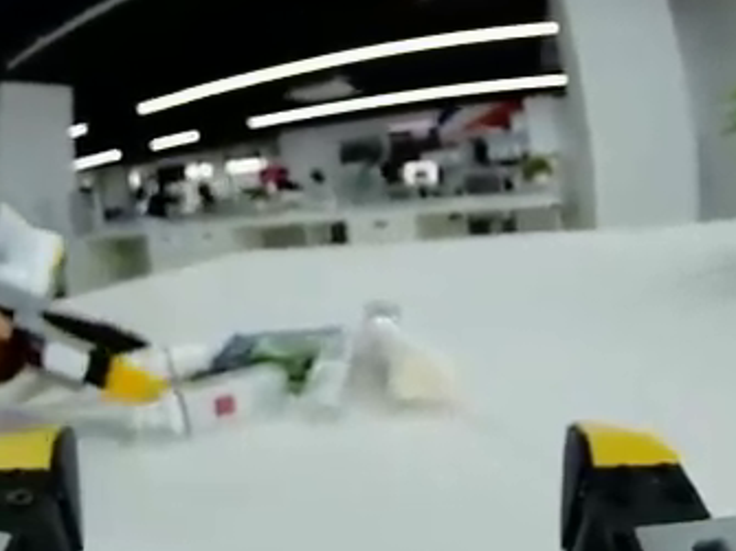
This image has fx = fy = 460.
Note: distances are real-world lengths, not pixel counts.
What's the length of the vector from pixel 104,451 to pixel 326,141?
approximately 475.0 centimetres
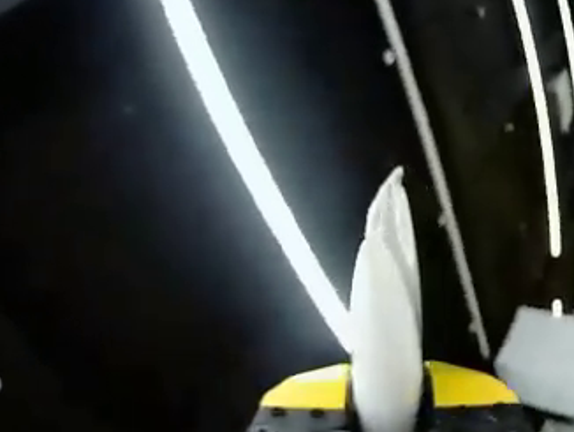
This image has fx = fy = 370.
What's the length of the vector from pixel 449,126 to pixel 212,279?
approximately 234.3 centimetres
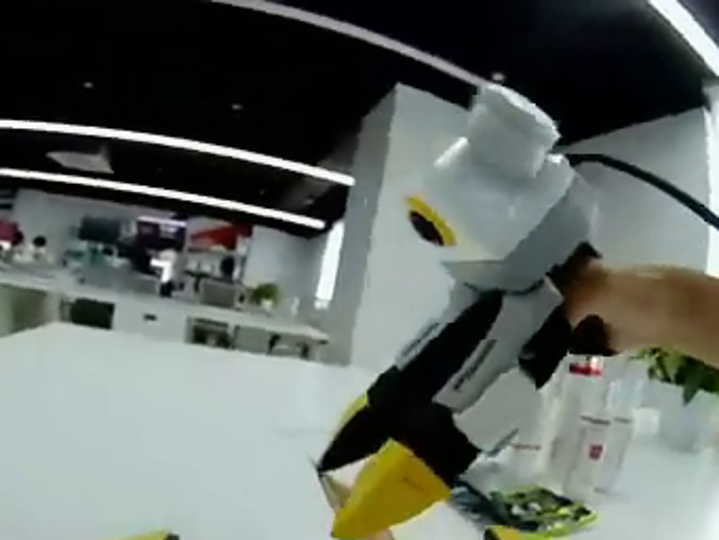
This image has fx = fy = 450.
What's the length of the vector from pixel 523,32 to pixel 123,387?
approximately 275.3 centimetres
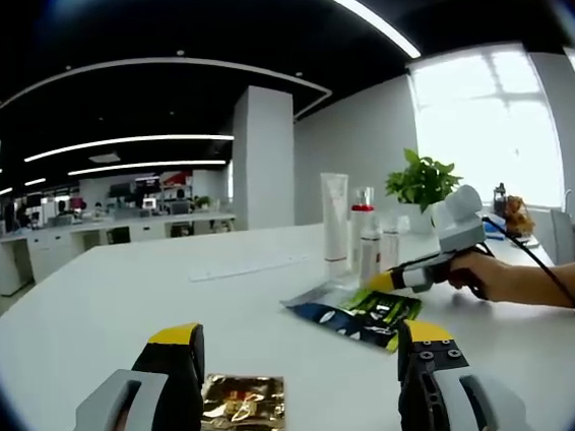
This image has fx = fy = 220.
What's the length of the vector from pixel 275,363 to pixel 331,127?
approximately 340.4 centimetres
